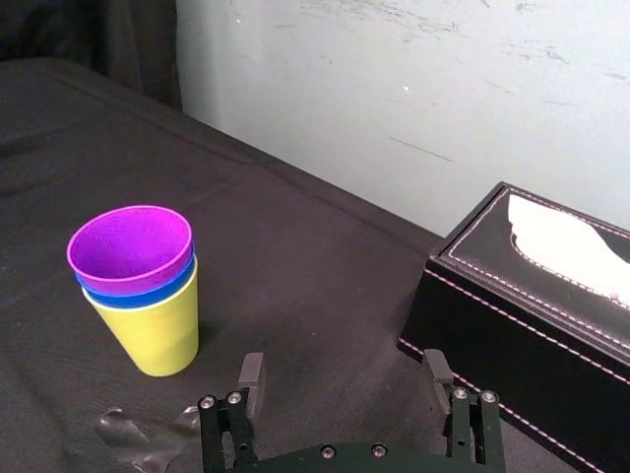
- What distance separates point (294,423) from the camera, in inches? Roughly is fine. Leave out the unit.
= 10
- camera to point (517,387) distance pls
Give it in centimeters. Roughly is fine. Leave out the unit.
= 24
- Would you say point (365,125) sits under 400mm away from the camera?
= No
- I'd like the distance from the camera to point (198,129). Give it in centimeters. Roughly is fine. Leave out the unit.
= 55
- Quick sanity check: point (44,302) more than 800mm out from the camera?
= No
